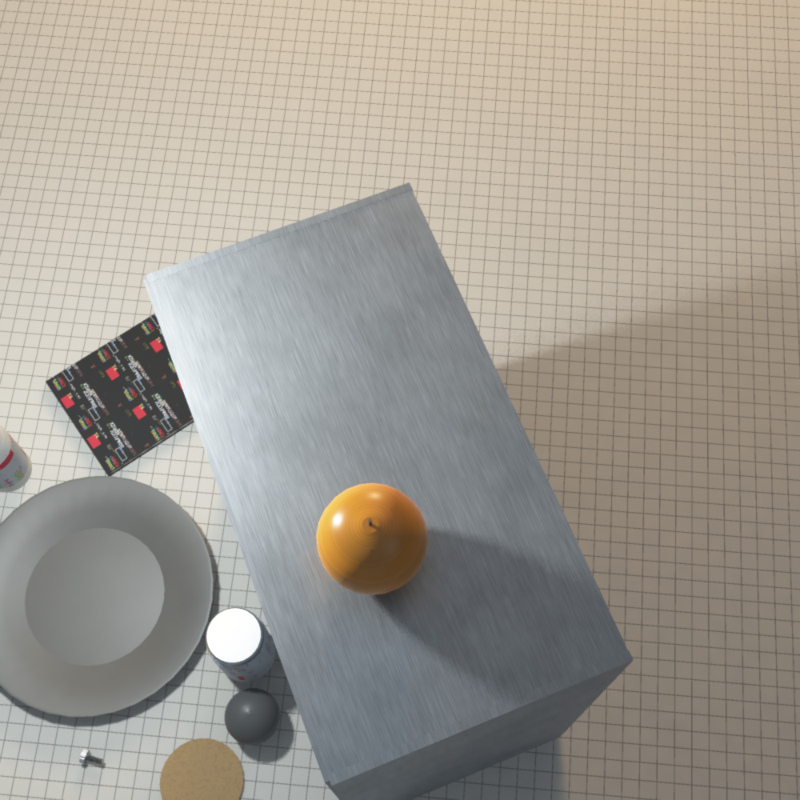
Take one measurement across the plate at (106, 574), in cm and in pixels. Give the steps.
Real size ≈ 25.7 cm
Edges: (106, 476), (106, 713)
Apparent size = 713 - 476 = 237 px
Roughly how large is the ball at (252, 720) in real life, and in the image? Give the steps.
Real size ≈ 5.6 cm
Edges: (252, 688), (252, 745)
Apparent size = 745 - 688 = 57 px
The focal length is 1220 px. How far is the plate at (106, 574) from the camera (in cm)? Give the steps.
Distance from the camera = focal length * real size / apparent size = 1220 * 25.7 / 237 = 132.3 cm
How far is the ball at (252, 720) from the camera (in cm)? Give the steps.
Distance from the camera = focal length * real size / apparent size = 1220 * 5.6 / 57 = 119.9 cm
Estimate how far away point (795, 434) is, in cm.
138.8
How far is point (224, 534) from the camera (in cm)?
135.2
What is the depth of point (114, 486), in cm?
135.5
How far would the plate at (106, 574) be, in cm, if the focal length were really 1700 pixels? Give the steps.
Distance from the camera = focal length * real size / apparent size = 1700 * 25.7 / 237 = 184.3 cm
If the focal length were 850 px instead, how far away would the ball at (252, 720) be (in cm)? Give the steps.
Distance from the camera = focal length * real size / apparent size = 850 * 5.6 / 57 = 83.5 cm
